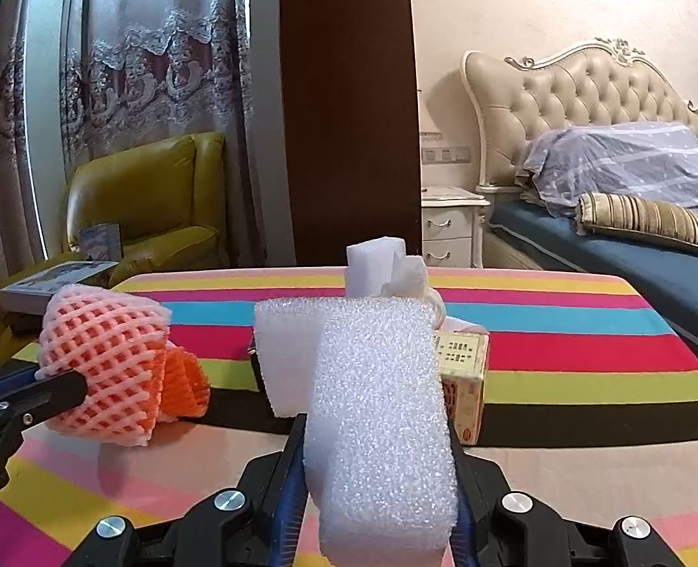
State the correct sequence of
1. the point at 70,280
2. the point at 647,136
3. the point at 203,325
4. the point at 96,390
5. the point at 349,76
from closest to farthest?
the point at 96,390 < the point at 203,325 < the point at 349,76 < the point at 70,280 < the point at 647,136

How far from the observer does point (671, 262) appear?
35.37 inches

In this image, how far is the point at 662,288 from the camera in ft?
2.549

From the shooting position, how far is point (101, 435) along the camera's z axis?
165mm

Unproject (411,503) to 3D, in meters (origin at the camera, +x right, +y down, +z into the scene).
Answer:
(0.012, 0.044, 0.071)

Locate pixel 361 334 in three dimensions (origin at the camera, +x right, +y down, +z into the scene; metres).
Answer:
(0.004, 0.015, 0.117)

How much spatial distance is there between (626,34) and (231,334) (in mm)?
2741

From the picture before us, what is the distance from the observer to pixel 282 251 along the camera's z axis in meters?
1.764

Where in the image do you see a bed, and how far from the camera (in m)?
(693, 264), 0.880 m

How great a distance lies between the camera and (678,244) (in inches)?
38.31

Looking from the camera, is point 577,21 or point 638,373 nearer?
point 638,373

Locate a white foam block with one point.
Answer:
[379, 419]

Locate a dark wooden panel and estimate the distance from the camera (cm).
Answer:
(343, 81), 73.6 cm

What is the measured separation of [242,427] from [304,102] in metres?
0.678

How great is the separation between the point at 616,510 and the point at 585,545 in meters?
0.150

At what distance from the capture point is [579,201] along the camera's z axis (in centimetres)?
128.0

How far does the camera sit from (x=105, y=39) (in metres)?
1.538

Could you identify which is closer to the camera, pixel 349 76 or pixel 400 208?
pixel 349 76

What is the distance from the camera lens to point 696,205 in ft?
4.238

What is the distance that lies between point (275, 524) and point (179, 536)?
0.064 ft

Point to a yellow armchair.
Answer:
(142, 205)
